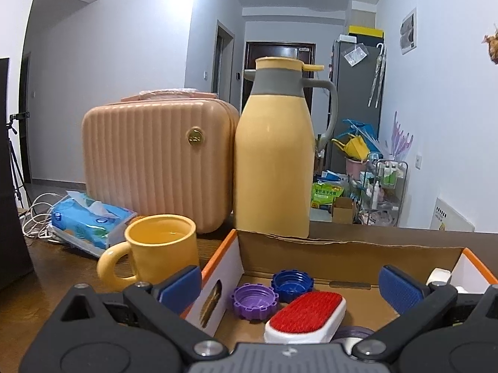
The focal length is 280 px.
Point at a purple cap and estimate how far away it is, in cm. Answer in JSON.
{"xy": [254, 299], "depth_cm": 30.8}
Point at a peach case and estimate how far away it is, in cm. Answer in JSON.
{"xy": [158, 159], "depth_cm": 42.6}
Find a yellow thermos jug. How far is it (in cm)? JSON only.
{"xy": [274, 159], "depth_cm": 42.9}
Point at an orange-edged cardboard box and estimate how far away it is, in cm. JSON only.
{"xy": [352, 250], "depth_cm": 35.5}
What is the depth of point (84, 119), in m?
0.403
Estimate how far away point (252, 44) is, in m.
4.220
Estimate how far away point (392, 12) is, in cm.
224.3
